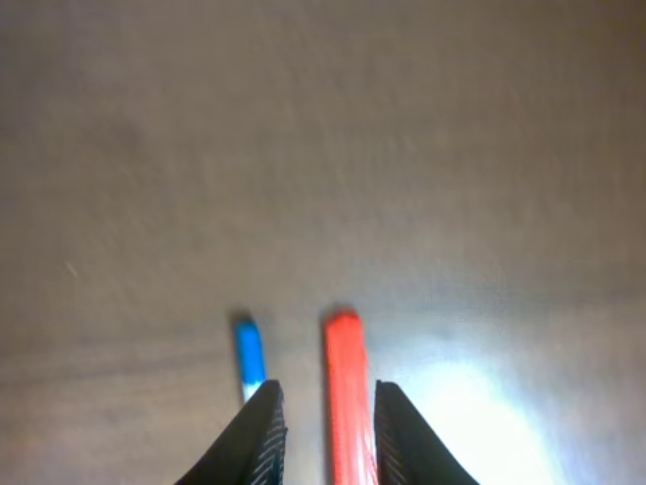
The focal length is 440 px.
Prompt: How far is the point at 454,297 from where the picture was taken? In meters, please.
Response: Its depth is about 0.312 meters.

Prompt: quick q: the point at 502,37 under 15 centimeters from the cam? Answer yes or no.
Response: No.

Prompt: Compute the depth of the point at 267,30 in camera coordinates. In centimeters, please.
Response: Depth: 28.5 centimeters.

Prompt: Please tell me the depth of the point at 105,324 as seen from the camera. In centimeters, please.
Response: Roughly 27.3 centimeters from the viewpoint.

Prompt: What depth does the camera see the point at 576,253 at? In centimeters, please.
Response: Close to 32.8 centimeters.

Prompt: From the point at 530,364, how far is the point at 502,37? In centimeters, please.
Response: About 24.3 centimeters apart.

